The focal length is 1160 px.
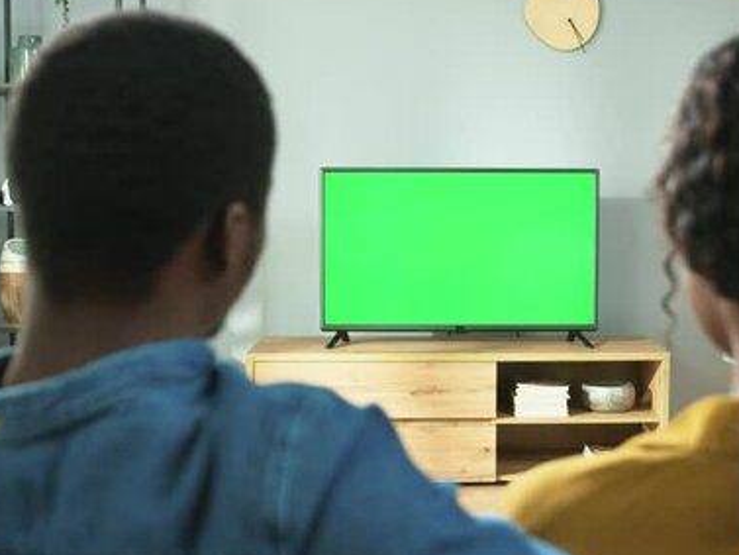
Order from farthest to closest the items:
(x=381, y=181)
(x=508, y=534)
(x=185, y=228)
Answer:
(x=381, y=181) → (x=185, y=228) → (x=508, y=534)

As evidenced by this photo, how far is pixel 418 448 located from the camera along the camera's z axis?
408 centimetres

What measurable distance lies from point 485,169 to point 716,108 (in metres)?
3.59

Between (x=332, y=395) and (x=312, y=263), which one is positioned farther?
(x=312, y=263)

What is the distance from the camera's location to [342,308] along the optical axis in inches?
169

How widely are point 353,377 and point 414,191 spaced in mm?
716

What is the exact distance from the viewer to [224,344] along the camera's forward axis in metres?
4.68

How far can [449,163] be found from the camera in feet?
15.0

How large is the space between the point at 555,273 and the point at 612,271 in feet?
1.43

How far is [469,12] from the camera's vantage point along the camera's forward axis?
455cm

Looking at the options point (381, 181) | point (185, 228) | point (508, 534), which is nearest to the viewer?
point (508, 534)

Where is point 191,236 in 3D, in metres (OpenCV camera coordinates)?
(-0.11, -0.03, 0.73)

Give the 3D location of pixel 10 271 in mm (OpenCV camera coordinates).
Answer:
(-1278, -20, 4267)

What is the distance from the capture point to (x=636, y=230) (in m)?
4.53

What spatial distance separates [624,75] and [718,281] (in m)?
3.98

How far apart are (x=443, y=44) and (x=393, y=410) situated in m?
1.48

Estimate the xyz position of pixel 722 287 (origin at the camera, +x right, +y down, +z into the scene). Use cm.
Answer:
(22, 1, 70)

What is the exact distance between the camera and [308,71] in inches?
181

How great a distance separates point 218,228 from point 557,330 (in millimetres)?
3584

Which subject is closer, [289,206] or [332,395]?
[332,395]

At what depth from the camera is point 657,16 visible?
14.8 ft

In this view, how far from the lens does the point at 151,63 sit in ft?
2.30

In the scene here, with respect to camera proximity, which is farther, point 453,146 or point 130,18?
point 453,146
